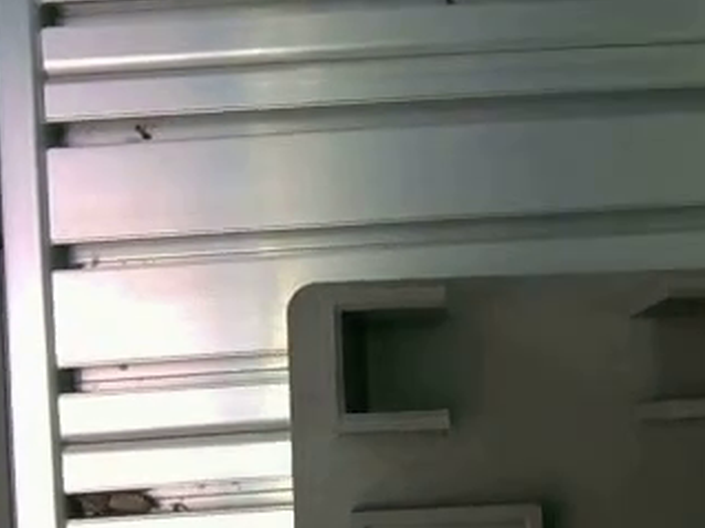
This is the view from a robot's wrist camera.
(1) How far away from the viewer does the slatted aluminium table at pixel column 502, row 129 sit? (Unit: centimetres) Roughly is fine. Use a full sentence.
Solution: The z-distance from the camera to the slatted aluminium table at pixel column 502, row 129 is 29 centimetres.
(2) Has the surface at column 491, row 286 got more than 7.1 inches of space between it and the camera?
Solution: yes
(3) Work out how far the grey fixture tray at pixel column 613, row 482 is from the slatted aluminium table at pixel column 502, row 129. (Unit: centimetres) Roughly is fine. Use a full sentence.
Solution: The real-world distance between the grey fixture tray at pixel column 613, row 482 and the slatted aluminium table at pixel column 502, row 129 is approximately 12 centimetres.
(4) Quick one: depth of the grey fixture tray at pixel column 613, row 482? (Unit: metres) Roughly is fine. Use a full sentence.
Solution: From the lens, the grey fixture tray at pixel column 613, row 482 is about 0.26 metres away.
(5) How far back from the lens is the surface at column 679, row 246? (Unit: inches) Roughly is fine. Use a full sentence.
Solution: The surface at column 679, row 246 has a depth from the camera of 11 inches.
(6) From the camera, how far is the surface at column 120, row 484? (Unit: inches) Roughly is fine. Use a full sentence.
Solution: Looking through the camera, the surface at column 120, row 484 is about 11 inches away.
